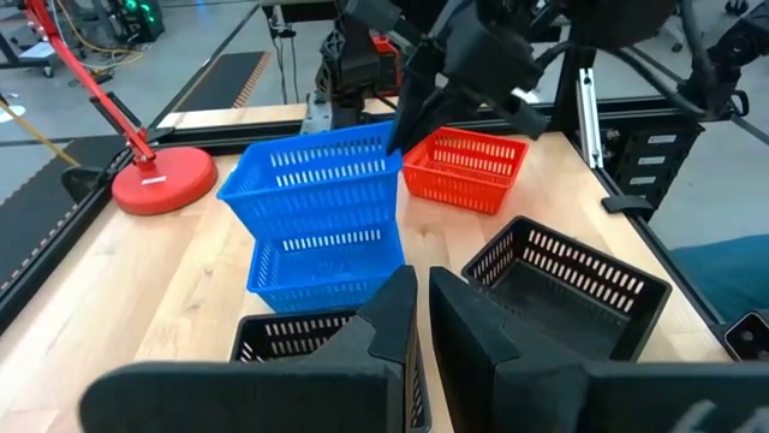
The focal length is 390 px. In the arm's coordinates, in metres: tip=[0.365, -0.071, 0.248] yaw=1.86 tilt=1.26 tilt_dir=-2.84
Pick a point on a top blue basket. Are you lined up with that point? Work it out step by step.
Top blue basket: at (310, 184)
Where the gripper would land, going straight down: below the picture
Gap right in the picture ≈ -0.078 m
Gap up in the picture ≈ 0.194 m
Picture right, in the arm's axes = (cos(yaw), sin(yaw)) = (cos(1.86), sin(1.86)) = (-0.285, 0.958)
Picture up, in the arm's axes = (-sin(yaw), cos(yaw)) = (-0.958, -0.285)
Move = gap right × picture right + gap up × picture up = -0.078 × (-0.285, 0.958) + 0.194 × (-0.958, -0.285) = (-0.164, -0.130) m
New position = tip + move = (0.365, -0.071) + (-0.164, -0.130) = (0.201, -0.201) m
Distance to move = √((-0.164)² + (-0.130)²) = 0.209 m
Lined up (within 0.02 m)? 0.209 ≥ 0.02, so no
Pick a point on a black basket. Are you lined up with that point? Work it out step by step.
Black basket: at (572, 290)
Where the gripper would land, going straight down: below the picture
Gap right in the picture ≈ 0.172 m
Gap up in the picture ≈ 0.202 m
Picture right, in the arm's axes = (cos(yaw), sin(yaw)) = (cos(1.86), sin(1.86)) = (-0.285, 0.958)
Picture up, in the arm's axes = (-sin(yaw), cos(yaw)) = (-0.958, -0.285)
Move = gap right × picture right + gap up × picture up = 0.172 × (-0.285, 0.958) + 0.202 × (-0.958, -0.285) = (-0.243, 0.107) m
New position = tip + move = (0.365, -0.071) + (-0.243, 0.107) = (0.122, 0.036) m
Distance to move = √((-0.243)² + 0.107²) = 0.266 m
Lined up (within 0.02 m)? 0.266 ≥ 0.02, so no
